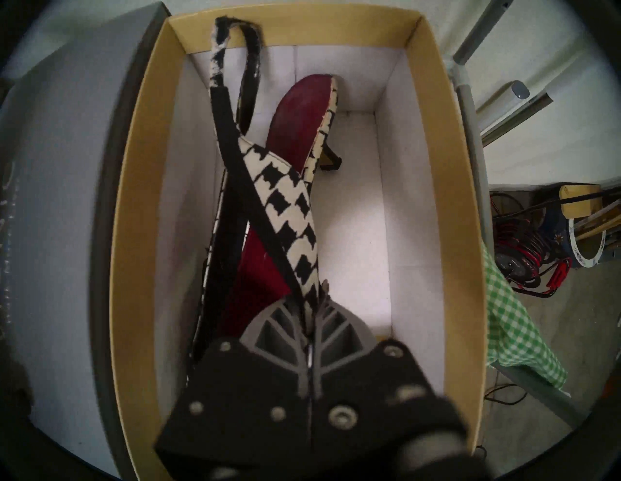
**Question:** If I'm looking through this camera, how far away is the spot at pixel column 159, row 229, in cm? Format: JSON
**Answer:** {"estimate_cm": 10.9}

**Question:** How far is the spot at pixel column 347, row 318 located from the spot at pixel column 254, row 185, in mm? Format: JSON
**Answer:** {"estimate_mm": 65}

